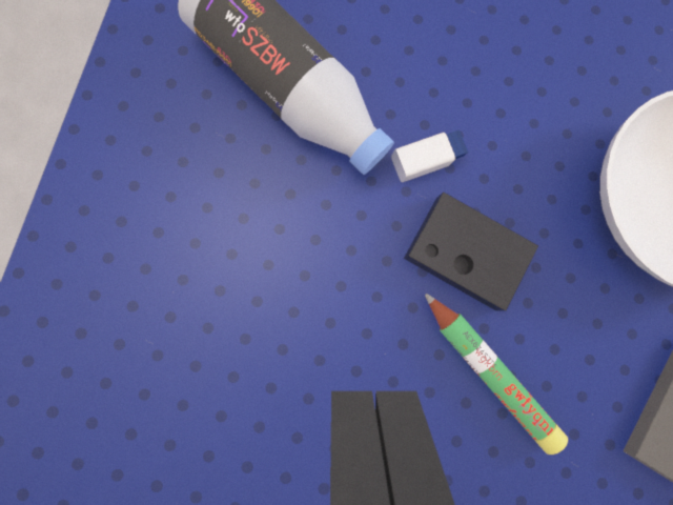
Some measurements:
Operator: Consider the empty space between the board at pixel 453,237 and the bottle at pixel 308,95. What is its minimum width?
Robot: 5 centimetres
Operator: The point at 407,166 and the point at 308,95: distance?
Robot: 8 centimetres
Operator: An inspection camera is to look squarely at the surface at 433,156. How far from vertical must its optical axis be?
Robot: 1 degree
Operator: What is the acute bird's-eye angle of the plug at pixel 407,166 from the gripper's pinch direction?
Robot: 21 degrees
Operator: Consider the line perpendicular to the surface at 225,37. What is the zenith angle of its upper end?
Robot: 49 degrees
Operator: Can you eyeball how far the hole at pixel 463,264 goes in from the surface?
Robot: 1 centimetre
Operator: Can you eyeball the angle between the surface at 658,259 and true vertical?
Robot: 58 degrees
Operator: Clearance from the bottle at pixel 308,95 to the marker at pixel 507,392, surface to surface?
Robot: 9 centimetres
